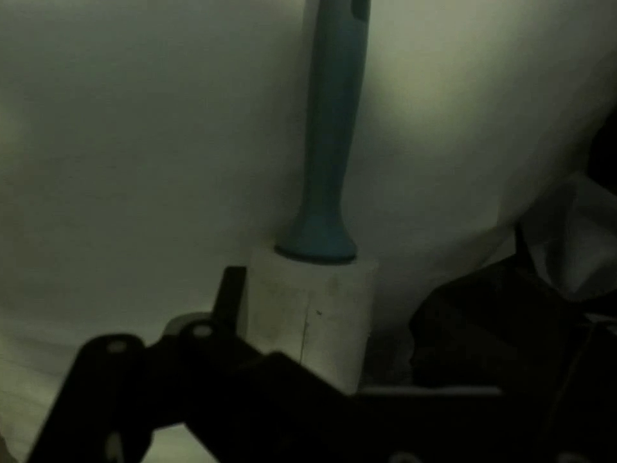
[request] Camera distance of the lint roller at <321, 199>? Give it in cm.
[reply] ~20.6 cm
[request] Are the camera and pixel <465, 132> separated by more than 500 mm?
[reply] nope
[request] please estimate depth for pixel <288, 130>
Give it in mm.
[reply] ~228 mm
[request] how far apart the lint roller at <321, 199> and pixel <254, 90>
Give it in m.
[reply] ~0.062 m
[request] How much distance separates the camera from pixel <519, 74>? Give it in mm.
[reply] ~232 mm
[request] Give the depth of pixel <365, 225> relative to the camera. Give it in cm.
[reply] ~25.0 cm
